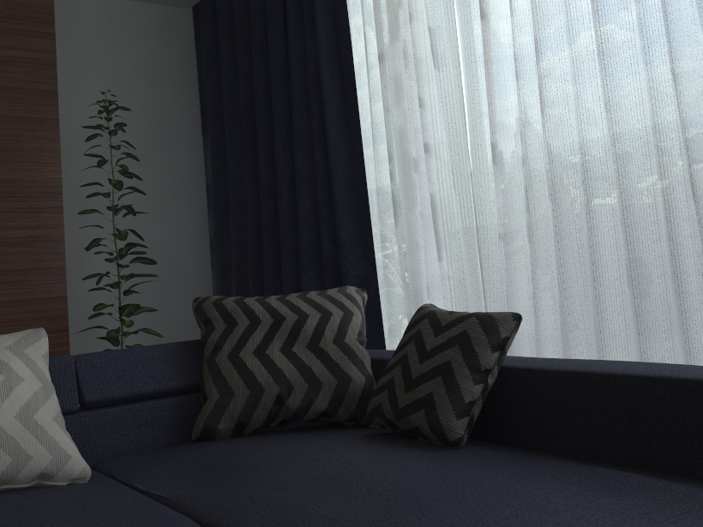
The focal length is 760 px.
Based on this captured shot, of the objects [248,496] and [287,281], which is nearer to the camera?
[248,496]

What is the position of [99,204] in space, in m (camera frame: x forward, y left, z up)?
(4.30, 1.45, 0.34)

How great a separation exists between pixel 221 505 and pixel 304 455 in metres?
0.31

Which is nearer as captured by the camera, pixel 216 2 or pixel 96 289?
pixel 96 289

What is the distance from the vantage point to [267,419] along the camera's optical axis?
7.59 ft

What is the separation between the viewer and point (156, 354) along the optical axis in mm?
2428

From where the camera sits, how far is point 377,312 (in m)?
3.43

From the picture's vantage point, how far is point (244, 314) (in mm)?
2434

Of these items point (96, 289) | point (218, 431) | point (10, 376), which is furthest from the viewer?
point (96, 289)

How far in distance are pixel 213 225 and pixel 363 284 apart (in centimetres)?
148

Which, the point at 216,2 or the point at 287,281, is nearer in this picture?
the point at 287,281

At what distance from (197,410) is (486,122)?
1.51 metres

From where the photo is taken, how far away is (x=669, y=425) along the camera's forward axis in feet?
5.45

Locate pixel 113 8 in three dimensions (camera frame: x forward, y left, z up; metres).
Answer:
(4.41, 1.43, 1.53)

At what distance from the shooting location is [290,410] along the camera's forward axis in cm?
230

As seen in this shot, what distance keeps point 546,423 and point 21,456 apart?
1278mm

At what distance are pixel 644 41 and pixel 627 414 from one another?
1209 millimetres

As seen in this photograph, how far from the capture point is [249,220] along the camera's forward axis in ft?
13.8

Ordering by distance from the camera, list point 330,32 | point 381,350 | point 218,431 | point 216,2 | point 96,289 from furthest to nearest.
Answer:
point 216,2 > point 96,289 > point 330,32 > point 381,350 > point 218,431

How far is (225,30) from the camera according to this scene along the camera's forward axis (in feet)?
14.3

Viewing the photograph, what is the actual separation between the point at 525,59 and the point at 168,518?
6.48ft

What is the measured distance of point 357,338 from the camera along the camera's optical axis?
242 centimetres

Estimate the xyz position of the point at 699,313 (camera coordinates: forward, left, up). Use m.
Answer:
(2.29, -1.03, -0.14)
